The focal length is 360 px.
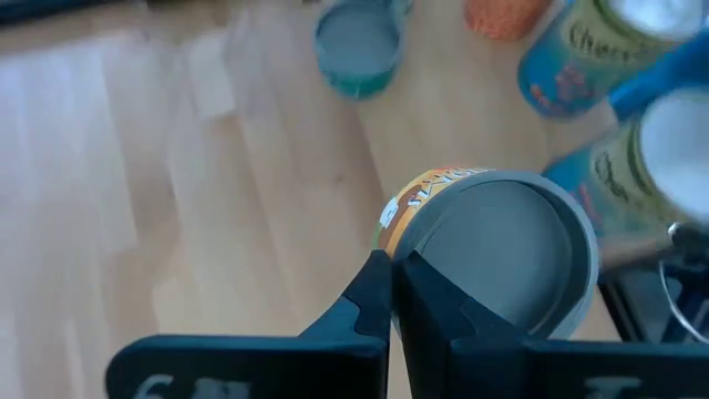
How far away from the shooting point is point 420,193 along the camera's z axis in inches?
4.39

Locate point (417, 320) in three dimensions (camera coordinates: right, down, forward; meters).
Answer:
(0.013, 0.026, 0.078)

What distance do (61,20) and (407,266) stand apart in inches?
22.89

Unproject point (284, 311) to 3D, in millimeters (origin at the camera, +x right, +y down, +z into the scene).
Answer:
(-79, 117, 386)

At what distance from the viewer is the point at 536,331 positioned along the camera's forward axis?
12.5cm

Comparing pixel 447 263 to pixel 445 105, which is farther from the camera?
pixel 445 105

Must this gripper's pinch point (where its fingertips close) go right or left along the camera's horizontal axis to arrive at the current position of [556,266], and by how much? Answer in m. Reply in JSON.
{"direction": "right", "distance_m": 0.060}

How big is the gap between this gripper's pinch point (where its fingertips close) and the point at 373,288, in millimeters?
33

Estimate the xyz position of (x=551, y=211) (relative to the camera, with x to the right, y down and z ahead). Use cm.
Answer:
(6.5, 0.3, 12.1)

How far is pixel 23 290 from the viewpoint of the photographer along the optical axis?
38.2cm

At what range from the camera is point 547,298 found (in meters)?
0.126

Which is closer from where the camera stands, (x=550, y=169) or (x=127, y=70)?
(x=550, y=169)

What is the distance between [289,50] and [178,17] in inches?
5.93

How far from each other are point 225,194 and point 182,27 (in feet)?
0.753

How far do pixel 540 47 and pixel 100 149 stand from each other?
46.4cm

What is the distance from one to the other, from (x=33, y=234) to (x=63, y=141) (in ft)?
0.363

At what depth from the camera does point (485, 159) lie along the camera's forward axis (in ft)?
0.884

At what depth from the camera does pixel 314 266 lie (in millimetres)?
396

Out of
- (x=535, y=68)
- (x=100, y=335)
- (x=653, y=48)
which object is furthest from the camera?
(x=100, y=335)

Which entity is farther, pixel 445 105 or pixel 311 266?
pixel 311 266

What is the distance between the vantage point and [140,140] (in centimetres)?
42.0

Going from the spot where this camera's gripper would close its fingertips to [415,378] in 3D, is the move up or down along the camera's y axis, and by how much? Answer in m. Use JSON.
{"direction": "down", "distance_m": 0.020}

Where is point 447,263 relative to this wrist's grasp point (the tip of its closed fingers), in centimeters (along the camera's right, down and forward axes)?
(1.9, 0.1, 0.9)

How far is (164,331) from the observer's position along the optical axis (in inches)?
14.87

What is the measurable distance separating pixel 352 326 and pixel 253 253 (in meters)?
0.357

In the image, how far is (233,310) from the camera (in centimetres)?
38.4

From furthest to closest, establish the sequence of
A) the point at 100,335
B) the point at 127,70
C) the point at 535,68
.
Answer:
the point at 127,70
the point at 100,335
the point at 535,68
